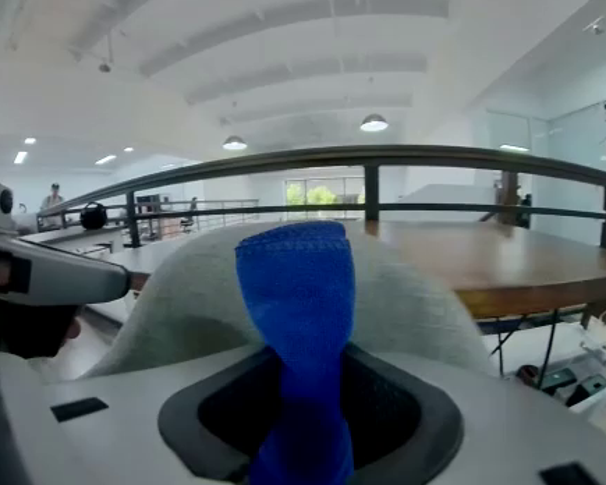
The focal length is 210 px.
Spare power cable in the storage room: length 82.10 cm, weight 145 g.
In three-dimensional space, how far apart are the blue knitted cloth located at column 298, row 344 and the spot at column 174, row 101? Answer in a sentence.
The blue knitted cloth located at column 298, row 344 and the spot at column 174, row 101 sit about 5.96 m from each other.
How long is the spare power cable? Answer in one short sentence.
The spare power cable is 82.10 cm long.
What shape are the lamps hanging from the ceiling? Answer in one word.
Dome
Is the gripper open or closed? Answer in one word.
Closed
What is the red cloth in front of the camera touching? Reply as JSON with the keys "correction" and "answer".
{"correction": "The cloth is blue, not red.", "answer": "the gripper"}
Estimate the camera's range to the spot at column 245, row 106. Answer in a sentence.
The distance between the lens and the spot at column 245, row 106 is 4.75 m.
